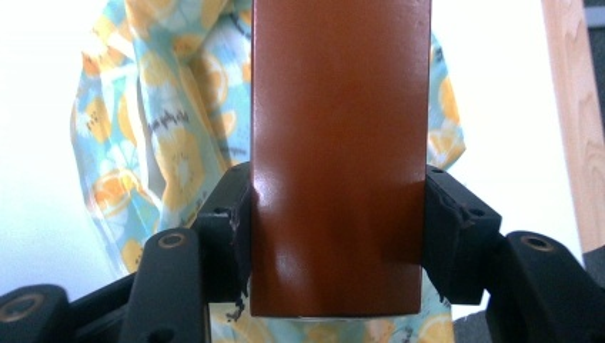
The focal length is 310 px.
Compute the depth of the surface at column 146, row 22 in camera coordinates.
162 millimetres or so.
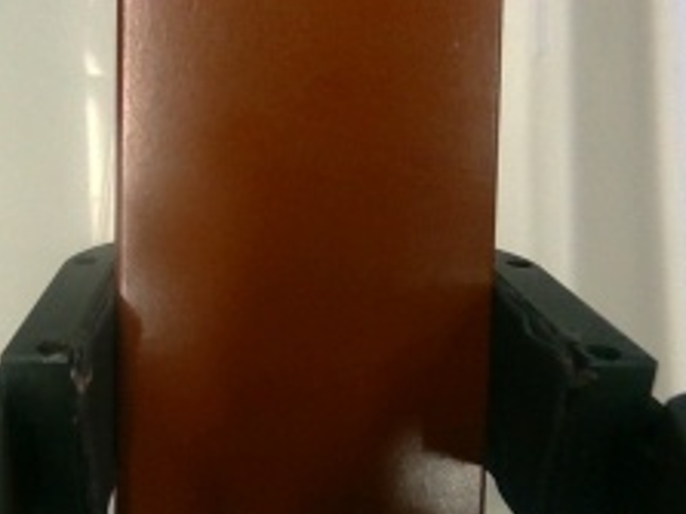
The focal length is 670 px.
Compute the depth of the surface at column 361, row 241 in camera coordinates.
79 millimetres or so.
